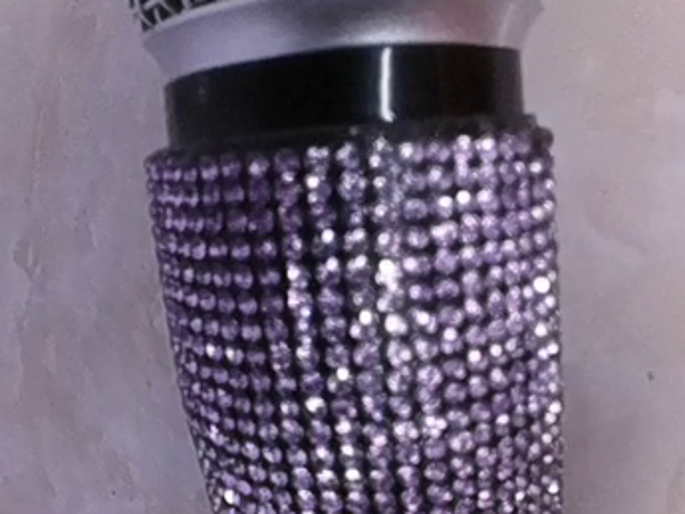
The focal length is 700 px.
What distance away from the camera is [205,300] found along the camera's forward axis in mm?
60

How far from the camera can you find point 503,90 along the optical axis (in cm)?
5.9

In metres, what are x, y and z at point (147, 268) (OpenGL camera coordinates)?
(-0.035, -0.002, -0.122)

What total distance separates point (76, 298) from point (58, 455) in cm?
4.1

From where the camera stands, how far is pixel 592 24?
3.16 inches

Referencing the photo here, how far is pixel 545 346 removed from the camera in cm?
6.1

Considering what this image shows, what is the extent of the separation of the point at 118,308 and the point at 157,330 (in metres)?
0.010

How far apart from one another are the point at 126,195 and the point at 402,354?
81 millimetres

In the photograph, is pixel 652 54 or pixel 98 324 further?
pixel 98 324

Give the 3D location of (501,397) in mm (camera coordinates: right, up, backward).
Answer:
(14, -12, -58)

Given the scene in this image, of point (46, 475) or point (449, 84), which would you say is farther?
point (46, 475)

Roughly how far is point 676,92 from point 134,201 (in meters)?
0.089

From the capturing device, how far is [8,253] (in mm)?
142

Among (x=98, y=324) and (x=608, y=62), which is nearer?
(x=608, y=62)

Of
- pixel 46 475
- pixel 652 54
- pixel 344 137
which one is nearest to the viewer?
pixel 344 137

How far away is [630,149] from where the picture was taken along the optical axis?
3.18 inches

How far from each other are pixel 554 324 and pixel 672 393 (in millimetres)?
33

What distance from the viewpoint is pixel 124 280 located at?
125 mm

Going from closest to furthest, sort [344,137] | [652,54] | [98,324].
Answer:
[344,137] < [652,54] < [98,324]

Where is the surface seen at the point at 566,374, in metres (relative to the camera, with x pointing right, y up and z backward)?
(0.030, -0.016, -0.089)

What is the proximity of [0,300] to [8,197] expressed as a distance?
0.024 meters

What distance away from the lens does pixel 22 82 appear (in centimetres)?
13.1

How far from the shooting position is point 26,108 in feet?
0.430
